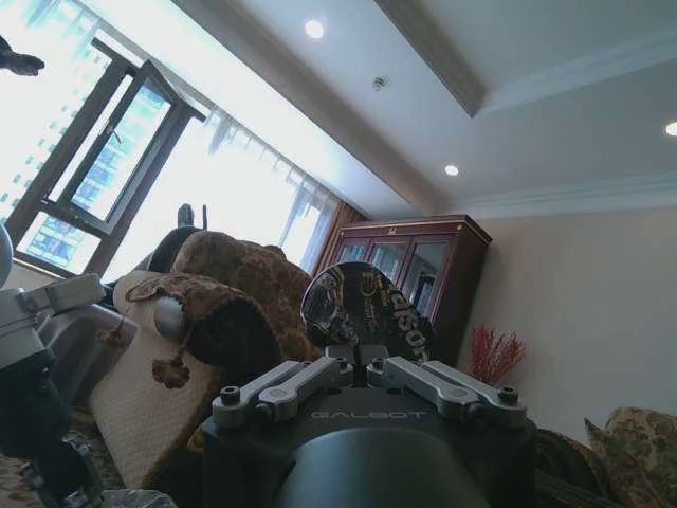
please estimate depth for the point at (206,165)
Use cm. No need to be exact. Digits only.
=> 363
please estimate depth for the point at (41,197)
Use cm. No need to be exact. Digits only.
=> 285
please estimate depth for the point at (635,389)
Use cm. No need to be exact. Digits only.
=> 228
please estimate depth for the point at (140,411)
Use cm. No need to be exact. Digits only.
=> 130
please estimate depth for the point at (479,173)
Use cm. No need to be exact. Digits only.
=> 342
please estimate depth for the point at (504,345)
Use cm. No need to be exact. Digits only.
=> 290
